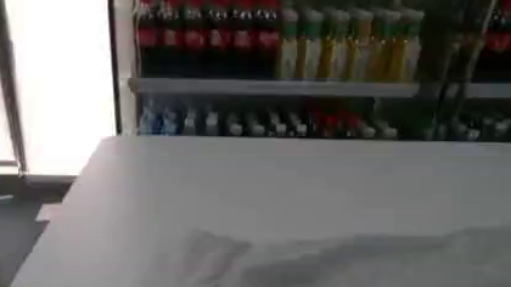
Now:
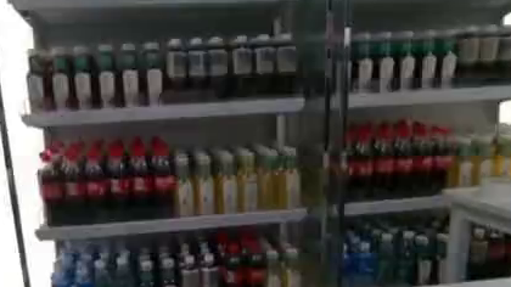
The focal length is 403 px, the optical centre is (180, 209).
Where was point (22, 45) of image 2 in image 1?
out of view
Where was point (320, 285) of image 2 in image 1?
hidden
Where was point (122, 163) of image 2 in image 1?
[225, 13]
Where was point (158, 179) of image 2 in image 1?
[262, 34]
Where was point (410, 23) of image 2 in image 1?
out of view
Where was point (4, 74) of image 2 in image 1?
out of view
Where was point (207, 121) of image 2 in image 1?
out of view
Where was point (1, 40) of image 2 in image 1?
out of view
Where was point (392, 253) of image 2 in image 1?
hidden
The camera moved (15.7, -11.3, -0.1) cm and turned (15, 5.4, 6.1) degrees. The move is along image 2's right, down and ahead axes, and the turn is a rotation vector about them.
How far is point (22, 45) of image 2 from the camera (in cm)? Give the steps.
Match in image 1: out of view, so can't triangulate
Estimated depth ≈ 171.5 cm
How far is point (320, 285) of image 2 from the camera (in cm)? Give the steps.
Match in image 1: hidden, so can't triangulate
Estimated depth ≈ 133.8 cm
